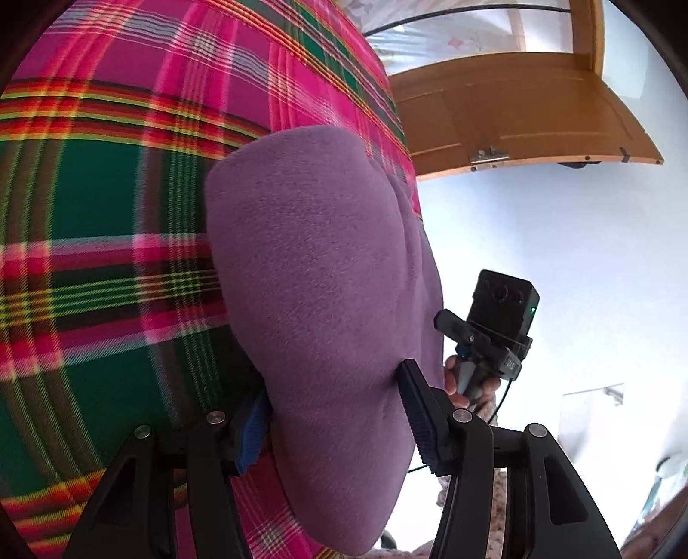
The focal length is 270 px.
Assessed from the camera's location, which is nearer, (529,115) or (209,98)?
(209,98)

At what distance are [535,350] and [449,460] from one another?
1.407m

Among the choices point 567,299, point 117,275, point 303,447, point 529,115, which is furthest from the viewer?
point 567,299

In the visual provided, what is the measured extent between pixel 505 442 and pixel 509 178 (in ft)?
4.807

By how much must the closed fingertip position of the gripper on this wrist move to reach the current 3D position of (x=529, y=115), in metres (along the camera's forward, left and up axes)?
(0.674, -0.867, 0.877)

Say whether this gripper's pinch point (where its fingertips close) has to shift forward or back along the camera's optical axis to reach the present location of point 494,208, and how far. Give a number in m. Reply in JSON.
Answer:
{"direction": "forward", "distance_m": 1.027}

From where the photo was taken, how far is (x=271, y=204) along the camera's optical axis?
84mm

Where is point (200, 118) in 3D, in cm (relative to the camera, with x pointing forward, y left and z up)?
(9.6, 6.9, 8.6)

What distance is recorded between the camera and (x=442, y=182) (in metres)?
1.294

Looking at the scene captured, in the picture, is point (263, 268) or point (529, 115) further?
point (529, 115)

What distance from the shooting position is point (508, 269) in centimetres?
114.7

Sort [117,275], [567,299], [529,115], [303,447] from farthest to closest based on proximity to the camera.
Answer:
[567,299] > [529,115] > [303,447] > [117,275]

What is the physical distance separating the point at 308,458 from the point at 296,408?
0.98 inches

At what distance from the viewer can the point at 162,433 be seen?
0.240 ft

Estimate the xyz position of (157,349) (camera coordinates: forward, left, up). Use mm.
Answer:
(79, 67, -19)

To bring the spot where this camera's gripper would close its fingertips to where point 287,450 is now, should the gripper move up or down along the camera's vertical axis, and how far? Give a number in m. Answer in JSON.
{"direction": "down", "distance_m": 0.031}

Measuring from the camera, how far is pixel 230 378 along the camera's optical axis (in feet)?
0.346

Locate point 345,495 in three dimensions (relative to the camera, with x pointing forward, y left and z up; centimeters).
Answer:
(9.6, -0.1, -8.9)

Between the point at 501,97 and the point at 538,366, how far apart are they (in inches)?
54.50

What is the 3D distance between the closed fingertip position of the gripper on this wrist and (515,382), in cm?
142.2

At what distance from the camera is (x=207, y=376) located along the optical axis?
0.096 metres

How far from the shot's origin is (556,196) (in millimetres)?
969

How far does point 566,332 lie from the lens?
3.246ft

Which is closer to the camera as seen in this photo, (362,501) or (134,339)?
(134,339)

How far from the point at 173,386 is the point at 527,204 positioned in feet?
4.861

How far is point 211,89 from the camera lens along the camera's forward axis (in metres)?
0.099

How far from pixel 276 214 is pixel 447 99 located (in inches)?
59.53
